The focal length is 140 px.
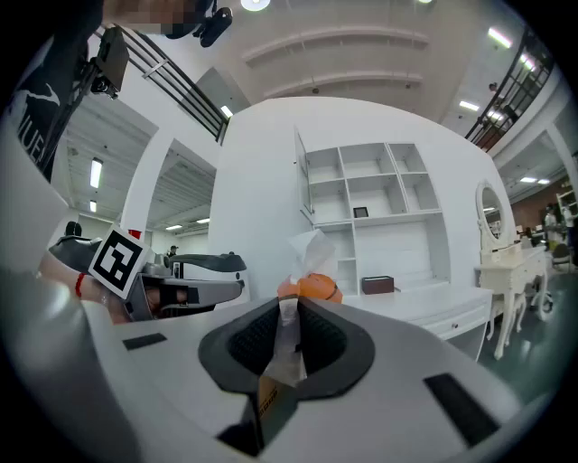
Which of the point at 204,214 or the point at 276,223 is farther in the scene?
the point at 204,214

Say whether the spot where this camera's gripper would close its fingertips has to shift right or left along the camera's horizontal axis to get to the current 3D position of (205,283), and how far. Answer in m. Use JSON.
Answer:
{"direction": "left", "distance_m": 0.095}

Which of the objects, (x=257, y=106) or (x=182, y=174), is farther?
(x=182, y=174)

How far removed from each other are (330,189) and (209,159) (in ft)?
5.75

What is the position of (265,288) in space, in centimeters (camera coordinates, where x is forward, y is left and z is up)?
(121.7, 23.8, -54.9)

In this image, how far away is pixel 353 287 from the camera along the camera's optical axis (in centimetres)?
95.1

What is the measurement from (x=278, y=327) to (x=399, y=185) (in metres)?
1.15

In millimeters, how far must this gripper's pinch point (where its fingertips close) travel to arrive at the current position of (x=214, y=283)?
101

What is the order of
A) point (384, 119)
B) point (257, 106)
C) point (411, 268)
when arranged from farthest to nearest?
point (257, 106) → point (384, 119) → point (411, 268)

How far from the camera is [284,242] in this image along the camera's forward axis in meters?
1.25

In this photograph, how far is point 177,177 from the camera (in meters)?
2.12

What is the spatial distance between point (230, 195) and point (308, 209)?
46.91 inches

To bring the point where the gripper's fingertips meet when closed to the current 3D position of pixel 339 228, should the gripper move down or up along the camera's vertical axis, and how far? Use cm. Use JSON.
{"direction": "up", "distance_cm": 7.1}

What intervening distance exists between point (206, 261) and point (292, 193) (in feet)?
3.13

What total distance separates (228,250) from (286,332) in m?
1.51

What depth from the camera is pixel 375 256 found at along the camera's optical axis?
0.99 m

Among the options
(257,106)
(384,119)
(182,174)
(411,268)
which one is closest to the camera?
(411,268)

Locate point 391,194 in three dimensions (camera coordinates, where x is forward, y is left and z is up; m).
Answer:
(0.958, -0.836, 0.296)

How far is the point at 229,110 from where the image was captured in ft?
7.01

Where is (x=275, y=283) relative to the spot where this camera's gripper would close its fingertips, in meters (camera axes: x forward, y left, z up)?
(1.091, 0.125, -0.430)

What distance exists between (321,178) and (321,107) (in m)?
1.14

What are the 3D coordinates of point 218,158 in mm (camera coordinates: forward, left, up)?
(1833, 1122, 1119)

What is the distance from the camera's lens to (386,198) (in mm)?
1029

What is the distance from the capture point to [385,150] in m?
0.90

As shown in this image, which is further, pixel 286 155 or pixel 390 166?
pixel 286 155

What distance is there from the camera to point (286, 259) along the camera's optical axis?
3.978 ft

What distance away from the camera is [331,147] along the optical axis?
3.275ft
